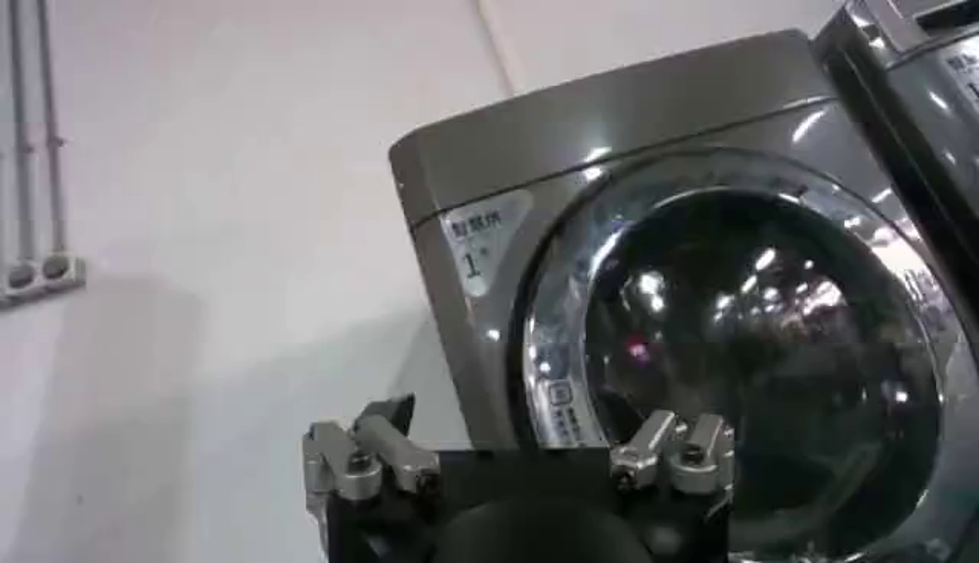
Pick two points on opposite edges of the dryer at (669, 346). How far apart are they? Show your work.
Real span ≈ 66.2 cm
Edge pixels: (463, 407), (944, 265)
Apparent span = sqrt((944 - 463)^2 + (407 - 265)^2) = 502 px
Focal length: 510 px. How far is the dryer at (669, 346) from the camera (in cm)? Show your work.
Distance from the camera = focal length * real span / apparent span = 510 * 66.2 / 502 = 67.3 cm
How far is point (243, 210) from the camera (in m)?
1.493
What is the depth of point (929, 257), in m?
0.667
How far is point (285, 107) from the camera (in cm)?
159.9
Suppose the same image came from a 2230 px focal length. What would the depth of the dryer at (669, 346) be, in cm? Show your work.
Distance from the camera = focal length * real span / apparent span = 2230 * 66.2 / 502 = 294.1 cm
